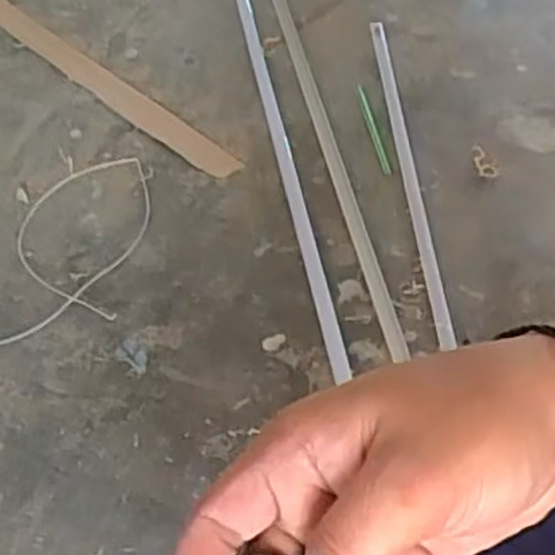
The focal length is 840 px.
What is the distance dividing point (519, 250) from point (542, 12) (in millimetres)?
499

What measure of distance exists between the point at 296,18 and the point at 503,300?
1.910ft

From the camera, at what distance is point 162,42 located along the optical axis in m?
1.22

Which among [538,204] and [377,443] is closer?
[377,443]

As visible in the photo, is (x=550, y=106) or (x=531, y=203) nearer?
(x=531, y=203)

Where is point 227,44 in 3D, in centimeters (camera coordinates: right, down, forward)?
(-7.0, -32.2, 120.2)

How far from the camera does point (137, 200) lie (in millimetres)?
1016

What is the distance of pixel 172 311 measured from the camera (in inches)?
35.42

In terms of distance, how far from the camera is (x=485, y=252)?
0.93m

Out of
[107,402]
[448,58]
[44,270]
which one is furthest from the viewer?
[448,58]

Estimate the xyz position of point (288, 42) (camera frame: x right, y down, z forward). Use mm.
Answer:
(16, -327, 1207)

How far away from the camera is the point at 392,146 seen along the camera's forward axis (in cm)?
107.0

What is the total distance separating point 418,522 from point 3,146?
96.7 cm

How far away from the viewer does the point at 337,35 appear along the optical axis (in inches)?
48.72

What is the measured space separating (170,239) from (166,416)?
23.8 cm

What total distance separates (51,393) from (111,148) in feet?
1.22

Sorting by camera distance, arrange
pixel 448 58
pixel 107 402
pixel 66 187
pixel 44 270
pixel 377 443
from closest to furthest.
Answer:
1. pixel 377 443
2. pixel 107 402
3. pixel 44 270
4. pixel 66 187
5. pixel 448 58

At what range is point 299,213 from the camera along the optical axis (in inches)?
38.55

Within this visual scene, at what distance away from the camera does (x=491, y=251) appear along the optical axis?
93.2cm

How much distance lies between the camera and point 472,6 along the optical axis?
1281 mm

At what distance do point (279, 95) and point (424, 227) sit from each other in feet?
0.98

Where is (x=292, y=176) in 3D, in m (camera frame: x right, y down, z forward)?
(0.018, -0.119, 1.011)

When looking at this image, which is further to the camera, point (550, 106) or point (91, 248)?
point (550, 106)
